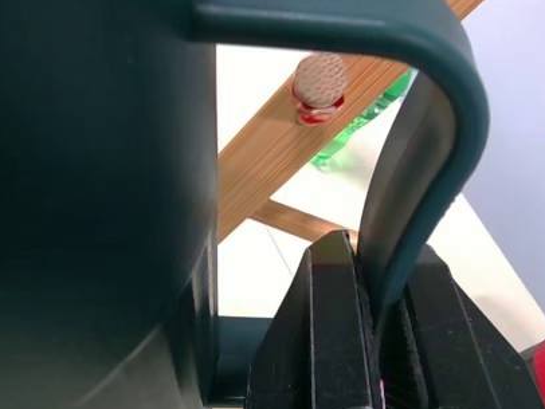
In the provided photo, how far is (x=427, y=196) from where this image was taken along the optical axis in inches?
2.37

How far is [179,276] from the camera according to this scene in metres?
0.074

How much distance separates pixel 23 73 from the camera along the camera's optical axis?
49mm

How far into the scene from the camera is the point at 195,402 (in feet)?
0.333

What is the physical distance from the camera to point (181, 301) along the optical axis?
7.7 centimetres

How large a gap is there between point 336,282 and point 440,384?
20 millimetres

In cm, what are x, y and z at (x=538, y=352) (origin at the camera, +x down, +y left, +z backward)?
(10.5, -19.0, -36.8)

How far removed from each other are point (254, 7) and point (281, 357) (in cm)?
4.1

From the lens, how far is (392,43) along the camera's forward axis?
0.054 meters

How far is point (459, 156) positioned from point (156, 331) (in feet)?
0.154

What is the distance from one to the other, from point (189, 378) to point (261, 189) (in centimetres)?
9.6

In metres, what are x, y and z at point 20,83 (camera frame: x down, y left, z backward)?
(-0.011, 0.023, -0.050)

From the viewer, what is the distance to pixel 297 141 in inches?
6.61

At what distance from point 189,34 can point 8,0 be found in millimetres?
19

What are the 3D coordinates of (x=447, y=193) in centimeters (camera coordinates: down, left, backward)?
(-0.1, -2.0, -6.0)

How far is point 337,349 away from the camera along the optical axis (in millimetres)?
63

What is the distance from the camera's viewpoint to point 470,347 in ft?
0.209
